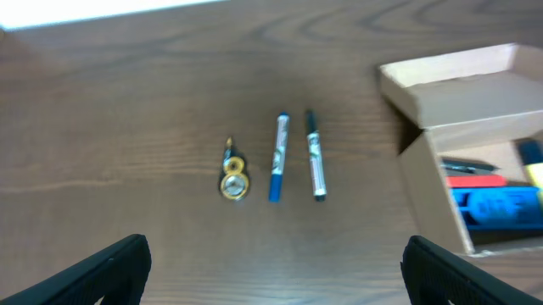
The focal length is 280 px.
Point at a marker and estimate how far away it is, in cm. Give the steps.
Position in the image: (314, 141)
Edge pixels: (310, 110), (320, 201)
Size in pixels = sqrt((320 - 310)^2 + (201 - 110)^2) = 92 px
Physical size: about 14.2 cm
Depth = focal length * physical size / size in pixels = 280 * 14.2 / 92 = 43.2 cm
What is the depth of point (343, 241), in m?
0.375
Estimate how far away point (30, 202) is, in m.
0.440
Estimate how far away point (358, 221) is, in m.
0.381
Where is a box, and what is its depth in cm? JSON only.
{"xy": [467, 93], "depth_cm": 36.9}
